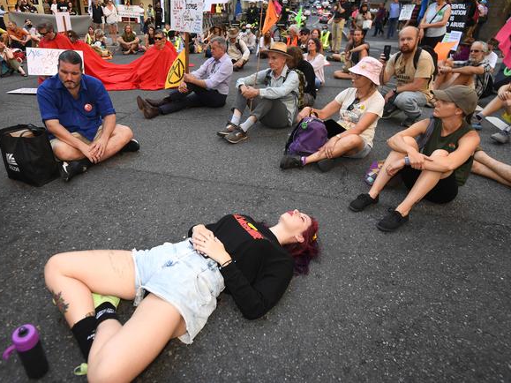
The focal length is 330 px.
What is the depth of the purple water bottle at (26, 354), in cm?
139.8
